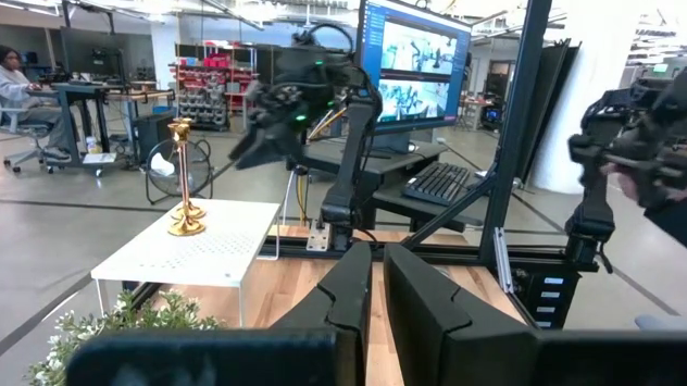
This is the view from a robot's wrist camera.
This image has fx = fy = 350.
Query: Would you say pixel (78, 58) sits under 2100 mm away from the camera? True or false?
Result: False.
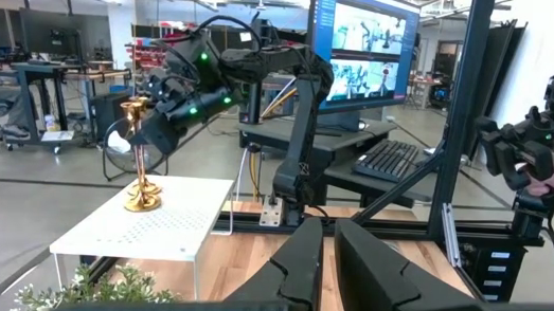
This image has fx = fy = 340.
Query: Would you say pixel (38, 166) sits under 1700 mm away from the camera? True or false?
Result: False.
